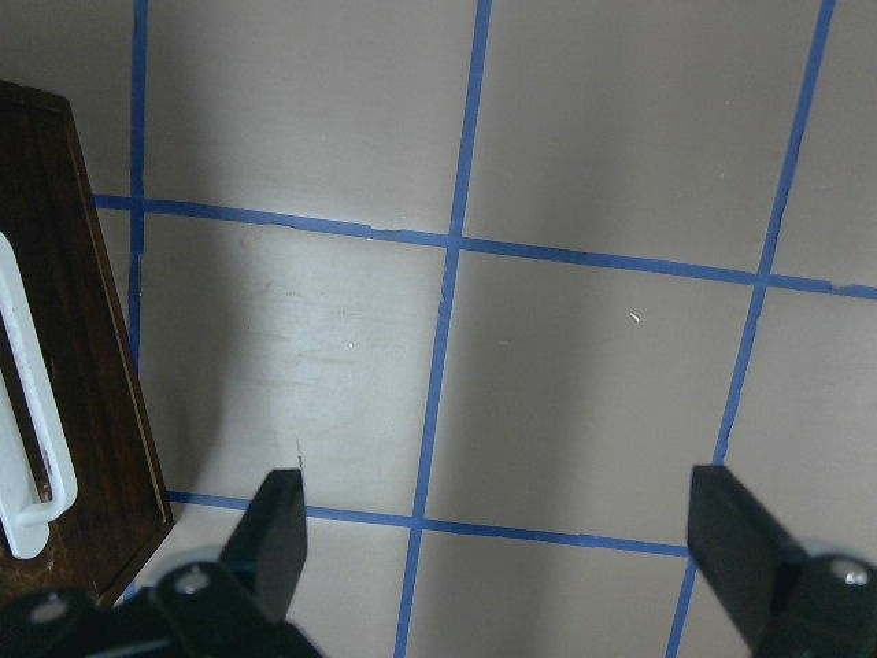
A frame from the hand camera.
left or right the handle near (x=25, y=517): left
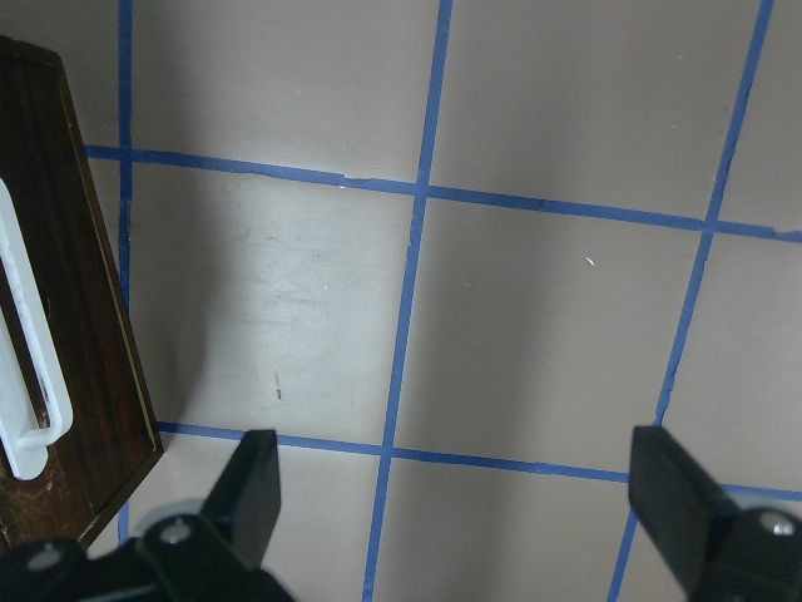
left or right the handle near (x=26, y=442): left
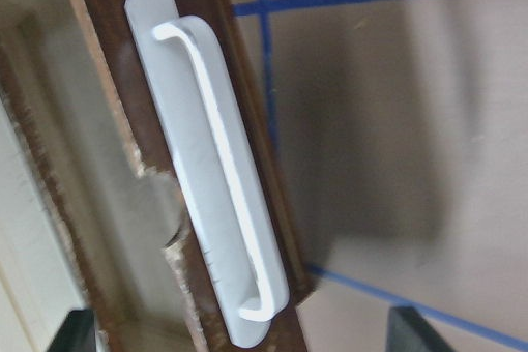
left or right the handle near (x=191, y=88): left
